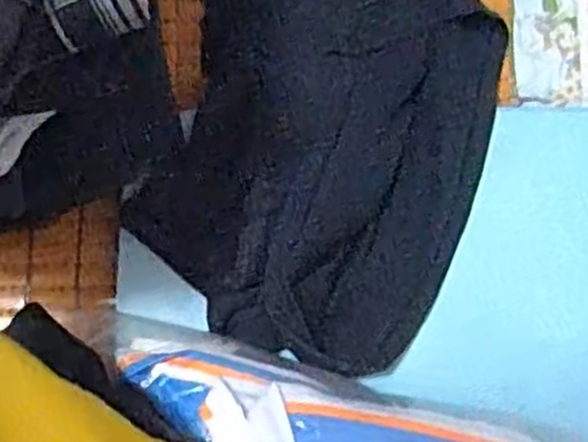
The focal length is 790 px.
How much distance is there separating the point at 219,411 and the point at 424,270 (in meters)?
0.17

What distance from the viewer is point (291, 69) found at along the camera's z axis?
54.9 cm

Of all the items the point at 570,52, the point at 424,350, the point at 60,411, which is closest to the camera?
the point at 60,411

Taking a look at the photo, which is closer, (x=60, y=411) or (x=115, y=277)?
(x=60, y=411)

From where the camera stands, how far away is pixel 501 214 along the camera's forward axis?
1.765ft

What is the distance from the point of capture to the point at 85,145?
1.741 feet

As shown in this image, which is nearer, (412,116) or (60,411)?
(60,411)

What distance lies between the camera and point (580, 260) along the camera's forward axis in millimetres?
532

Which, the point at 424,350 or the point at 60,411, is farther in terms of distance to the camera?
the point at 424,350

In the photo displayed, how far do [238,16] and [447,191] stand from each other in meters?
0.19

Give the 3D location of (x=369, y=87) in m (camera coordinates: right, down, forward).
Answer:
(0.052, -0.092, 0.545)

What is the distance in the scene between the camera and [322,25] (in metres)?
0.56

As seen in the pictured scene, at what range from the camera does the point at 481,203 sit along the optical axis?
536mm

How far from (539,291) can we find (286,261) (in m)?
0.17

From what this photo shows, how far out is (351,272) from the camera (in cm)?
51.6

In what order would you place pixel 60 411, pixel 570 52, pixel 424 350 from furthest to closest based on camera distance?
pixel 570 52 → pixel 424 350 → pixel 60 411

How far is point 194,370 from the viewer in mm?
443

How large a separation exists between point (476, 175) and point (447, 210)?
0.107 ft

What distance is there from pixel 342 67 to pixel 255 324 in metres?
0.19

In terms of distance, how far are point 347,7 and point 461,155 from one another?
0.441 feet

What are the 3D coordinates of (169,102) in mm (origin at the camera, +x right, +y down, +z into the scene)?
(-82, -78, 525)

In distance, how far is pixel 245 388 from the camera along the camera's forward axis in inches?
17.12

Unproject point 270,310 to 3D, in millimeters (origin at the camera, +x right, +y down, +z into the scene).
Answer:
(-15, 57, 505)
